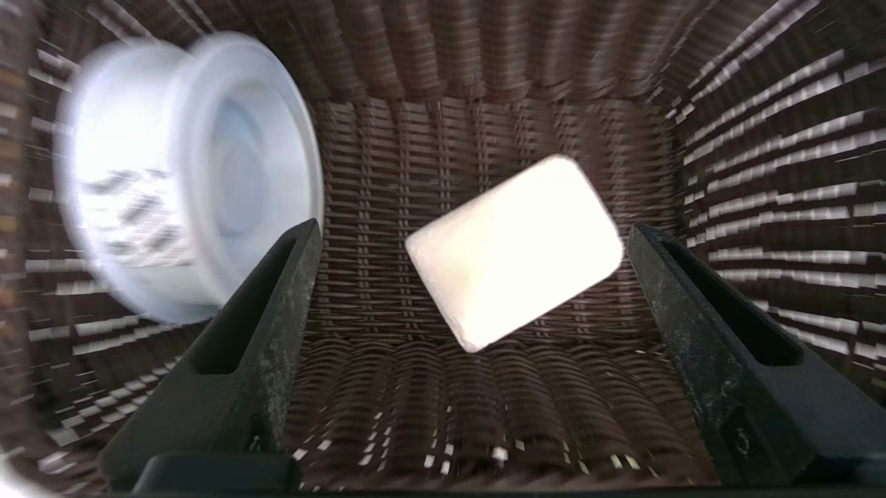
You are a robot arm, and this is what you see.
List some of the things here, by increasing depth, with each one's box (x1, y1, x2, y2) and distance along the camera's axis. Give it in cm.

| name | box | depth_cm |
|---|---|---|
| white plastic container | [55, 33, 323, 323] | 13.2 |
| brown wicker basket | [0, 0, 886, 492] | 19.1 |
| white rectangular block | [406, 155, 623, 352] | 19.6 |

